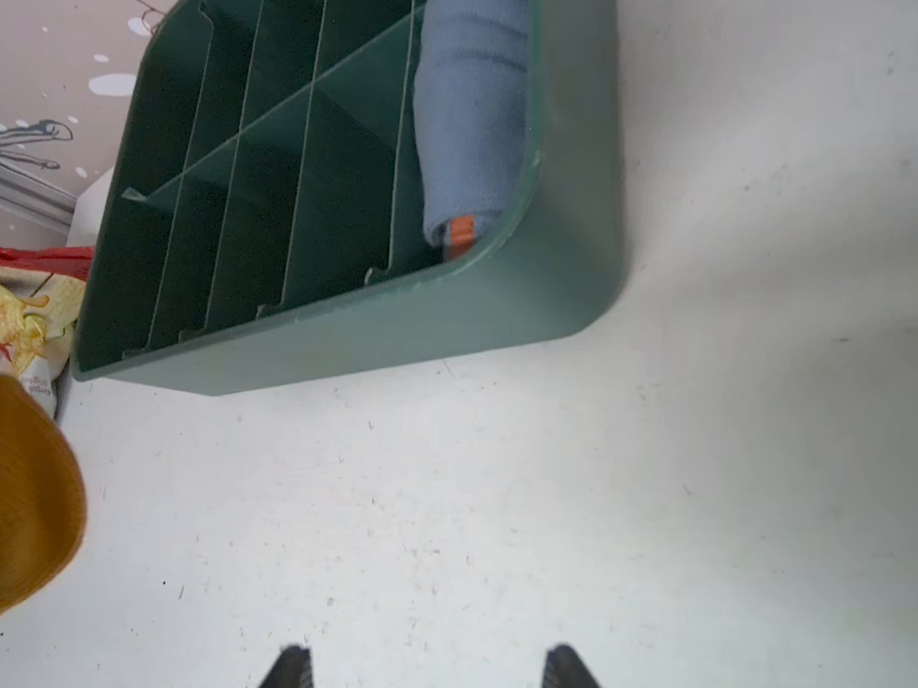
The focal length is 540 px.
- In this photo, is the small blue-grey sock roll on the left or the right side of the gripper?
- Right
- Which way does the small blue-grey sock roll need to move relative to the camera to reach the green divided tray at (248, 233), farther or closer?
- Farther
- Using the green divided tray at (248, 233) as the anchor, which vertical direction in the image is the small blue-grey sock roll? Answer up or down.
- Up
